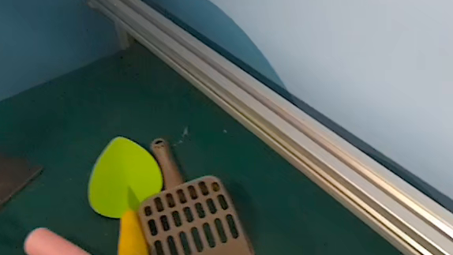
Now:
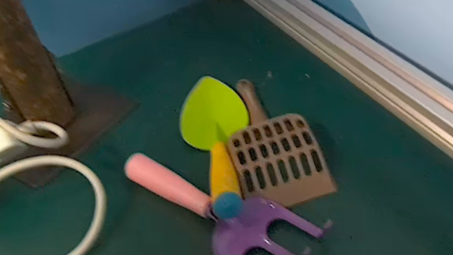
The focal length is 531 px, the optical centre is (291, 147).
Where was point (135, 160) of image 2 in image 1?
[36, 235]
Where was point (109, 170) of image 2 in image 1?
[7, 247]
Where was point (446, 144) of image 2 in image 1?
[359, 209]
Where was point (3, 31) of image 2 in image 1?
out of view
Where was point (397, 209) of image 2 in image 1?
out of view
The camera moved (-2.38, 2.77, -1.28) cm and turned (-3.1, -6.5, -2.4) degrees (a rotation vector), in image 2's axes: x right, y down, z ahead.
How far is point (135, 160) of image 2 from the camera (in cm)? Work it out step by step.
Match in image 1: (36, 235)
Lens distortion: small, but non-square pixels can throw off triangulation
Estimated depth ≈ 52.1 cm
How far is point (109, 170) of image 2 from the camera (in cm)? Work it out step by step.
Match in image 1: (7, 247)
Lens distortion: small, but non-square pixels can throw off triangulation
Estimated depth ≈ 55.2 cm
